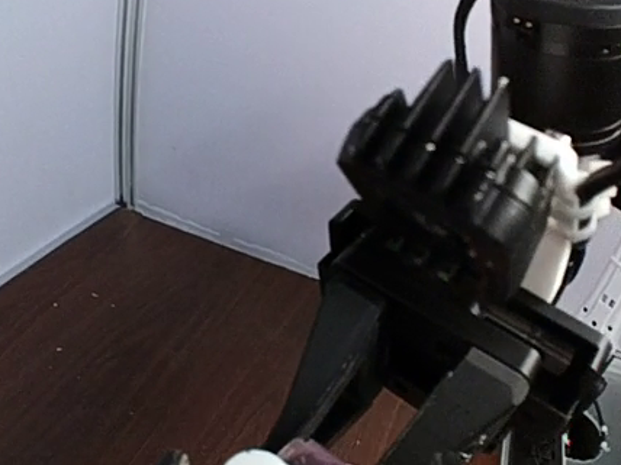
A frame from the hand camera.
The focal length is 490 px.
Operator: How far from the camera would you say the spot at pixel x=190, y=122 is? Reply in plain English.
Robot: The camera sees the spot at pixel x=190, y=122 at a depth of 31.0 in.
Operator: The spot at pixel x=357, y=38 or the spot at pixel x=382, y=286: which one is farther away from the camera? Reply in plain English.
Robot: When the spot at pixel x=357, y=38 and the spot at pixel x=382, y=286 are compared by camera distance, the farther is the spot at pixel x=357, y=38.
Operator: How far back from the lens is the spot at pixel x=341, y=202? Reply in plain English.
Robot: As far as I can tell, the spot at pixel x=341, y=202 is 29.4 in from the camera.
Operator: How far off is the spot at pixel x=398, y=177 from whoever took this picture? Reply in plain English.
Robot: The range from the camera to the spot at pixel x=398, y=177 is 3.0 in.
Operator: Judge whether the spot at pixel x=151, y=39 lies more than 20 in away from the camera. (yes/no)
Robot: Yes.
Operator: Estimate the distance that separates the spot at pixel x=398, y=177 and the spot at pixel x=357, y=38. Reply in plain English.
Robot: Taking depth into account, the spot at pixel x=398, y=177 and the spot at pixel x=357, y=38 are 24.4 in apart.
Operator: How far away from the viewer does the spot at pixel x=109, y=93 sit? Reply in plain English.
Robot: From the viewpoint of this photo, the spot at pixel x=109, y=93 is 30.5 in away.
